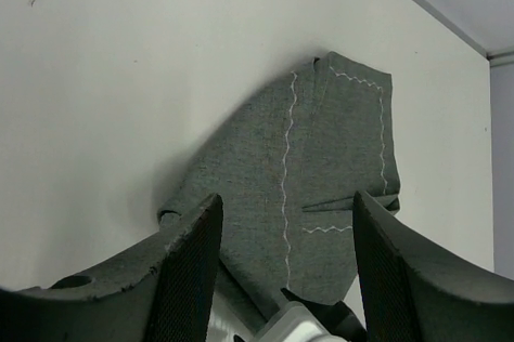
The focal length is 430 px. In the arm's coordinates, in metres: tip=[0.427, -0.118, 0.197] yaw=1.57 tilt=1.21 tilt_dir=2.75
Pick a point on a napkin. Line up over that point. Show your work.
Napkin: pixel (320, 160)
Going straight down, the gripper lands at: (88, 202)
Offset right in the picture ≈ 0.230 m
Offset up in the picture ≈ 0.045 m
Picture right, in the arm's axes = (cos(yaw), sin(yaw)) = (cos(1.57), sin(1.57)) = (0.001, 1.000)
Picture up, in the arm's axes = (-sin(yaw), cos(yaw)) = (-1.000, 0.001)
Move = offset right × picture right + offset up × picture up = 0.230 × (0.001, 1.000) + 0.045 × (-1.000, 0.001) = (-0.045, 0.230) m
Goal = tip + move = (0.427, -0.118) + (-0.045, 0.230) = (0.382, 0.112) m
Length of the move = √((-0.045)² + 0.230²) = 0.234 m
Lined up already (within 0.02 m)? 0.234 ≥ 0.02, so no
